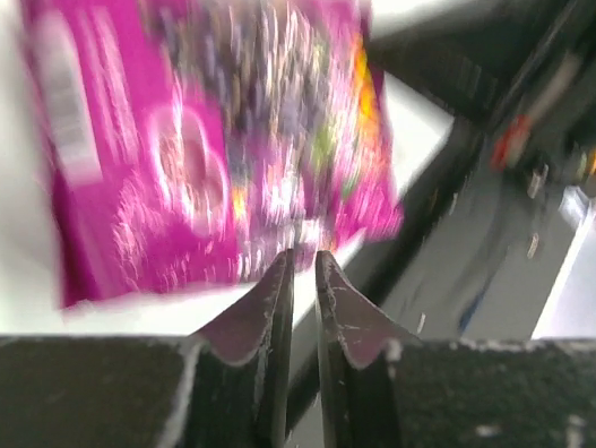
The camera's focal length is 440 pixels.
| the spot at pixel <169, 393>/the spot at pixel <322, 233> farther from lens | the spot at pixel <322, 233> |
| the spot at pixel <102, 194>/the spot at pixel <533, 248> farther from lens | the spot at pixel <533, 248> |
| the spot at pixel <529, 225>/the spot at pixel <282, 326> farther from lens | the spot at pixel <529, 225> |
| the spot at pixel <19, 241> camera depth | 17.9 cm |
| Euclidean the spot at pixel <102, 194>–the spot at pixel <282, 326> | 8.5 cm |
| measured distance the spot at pixel <169, 393> to the spot at pixel <19, 241> | 17.9 cm |
| distance from the spot at pixel <533, 248> to the spot at pixel <322, 233> | 23.9 cm |
